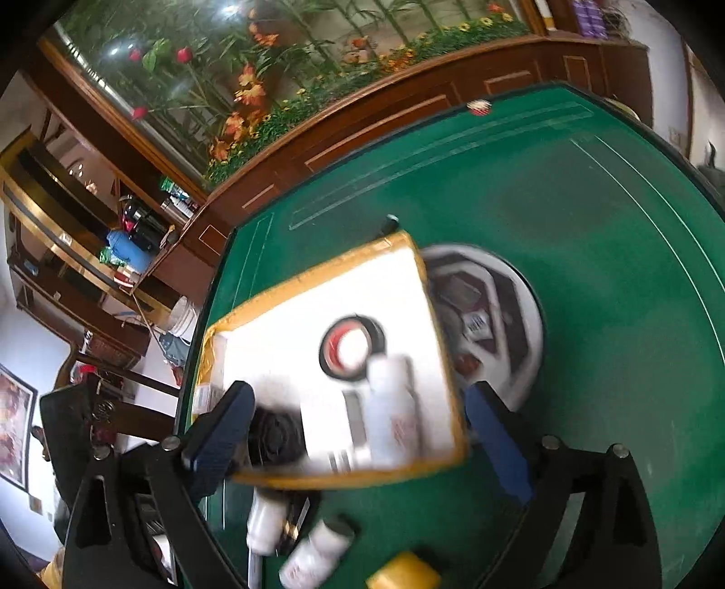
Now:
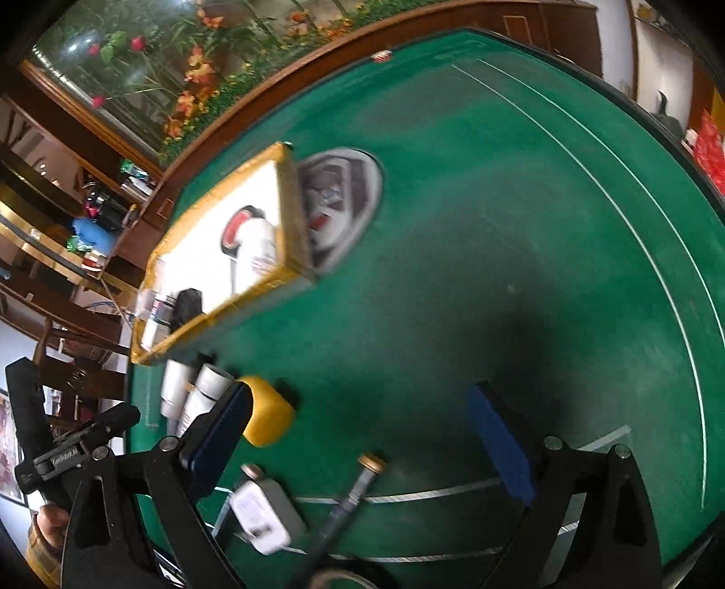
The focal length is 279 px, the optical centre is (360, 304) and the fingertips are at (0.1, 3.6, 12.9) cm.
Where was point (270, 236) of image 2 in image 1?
[406, 380]
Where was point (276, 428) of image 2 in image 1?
out of view
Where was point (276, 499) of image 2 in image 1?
out of view
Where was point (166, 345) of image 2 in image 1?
[253, 477]
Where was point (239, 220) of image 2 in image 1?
[345, 331]
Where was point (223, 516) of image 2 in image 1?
out of view
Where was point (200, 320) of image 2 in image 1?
[312, 476]
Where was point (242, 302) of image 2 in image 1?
[384, 475]
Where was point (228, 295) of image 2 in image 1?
[348, 446]
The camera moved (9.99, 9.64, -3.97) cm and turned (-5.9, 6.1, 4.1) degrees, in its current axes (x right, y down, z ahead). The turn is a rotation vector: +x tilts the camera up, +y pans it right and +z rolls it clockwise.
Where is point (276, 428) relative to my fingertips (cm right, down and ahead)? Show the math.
Same point in image 1: out of view, so can't triangulate
Depth by eye: about 16.9 cm
Right of the camera: about -5.7 cm
Down from the camera: about 8.4 cm
From the fingertips = (right, down, depth) - fingertips = (-5.7, 8.4, 16.9) - (0.1, 3.6, 12.9) = (-5.8, 4.8, 4.0) cm
Between the fingers? no
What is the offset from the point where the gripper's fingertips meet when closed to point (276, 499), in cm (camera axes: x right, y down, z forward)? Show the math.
Same point in image 1: out of view, so can't triangulate
Depth by eye: about 14.7 cm
Right of the camera: about -5.7 cm
Down from the camera: about 13.1 cm
From the fingertips = (right, down, depth) - fingertips = (-5.7, 13.1, 14.7) - (0.1, 3.6, 12.9) = (-5.8, 9.5, 1.8) cm
Between the fingers? no
